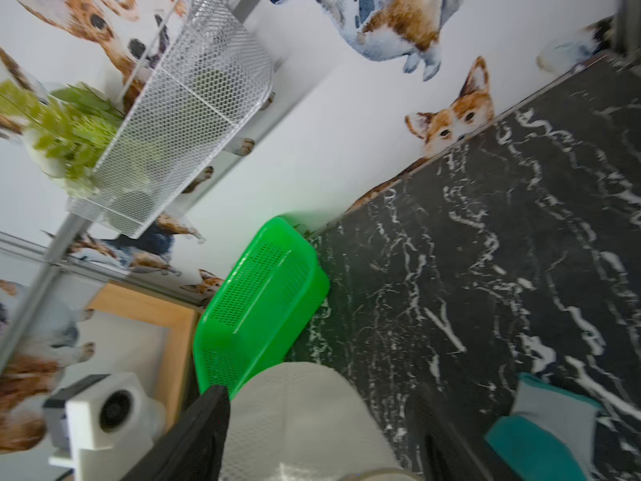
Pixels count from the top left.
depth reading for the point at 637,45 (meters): 0.40
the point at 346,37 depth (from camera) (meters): 0.42
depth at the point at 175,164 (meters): 0.42
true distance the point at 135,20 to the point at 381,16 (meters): 0.35
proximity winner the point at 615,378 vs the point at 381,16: point at 615,378
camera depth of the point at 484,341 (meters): 0.37
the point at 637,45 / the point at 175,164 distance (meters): 0.71
